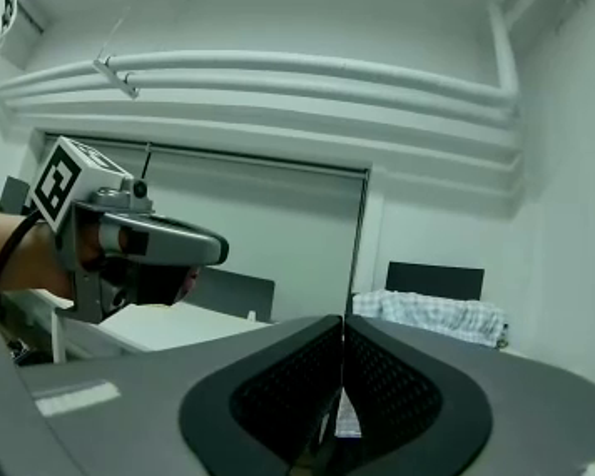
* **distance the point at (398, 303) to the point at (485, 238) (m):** 1.18
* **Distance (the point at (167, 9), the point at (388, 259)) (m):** 2.64
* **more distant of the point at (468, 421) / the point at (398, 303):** point at (398, 303)
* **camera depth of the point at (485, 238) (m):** 1.25
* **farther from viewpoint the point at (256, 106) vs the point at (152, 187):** point at (152, 187)
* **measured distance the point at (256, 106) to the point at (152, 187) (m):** 1.05
